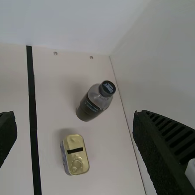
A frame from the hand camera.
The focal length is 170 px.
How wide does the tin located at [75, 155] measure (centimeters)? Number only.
6.2
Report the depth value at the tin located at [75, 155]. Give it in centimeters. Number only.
43.7
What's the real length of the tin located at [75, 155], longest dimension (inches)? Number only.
3.9
